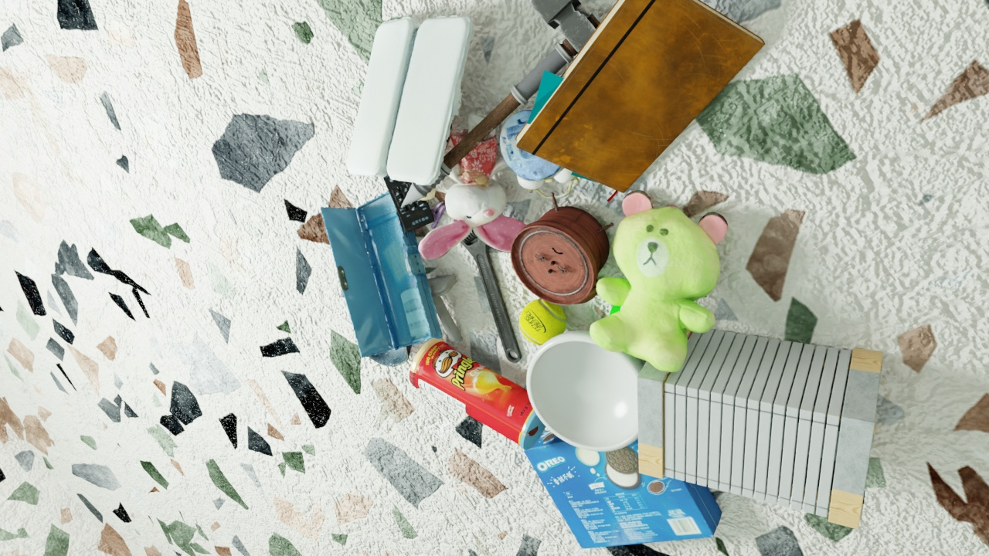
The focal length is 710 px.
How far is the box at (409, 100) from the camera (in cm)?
88.6
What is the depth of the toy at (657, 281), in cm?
84.5
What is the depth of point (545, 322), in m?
0.964
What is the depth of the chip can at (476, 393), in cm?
108.8
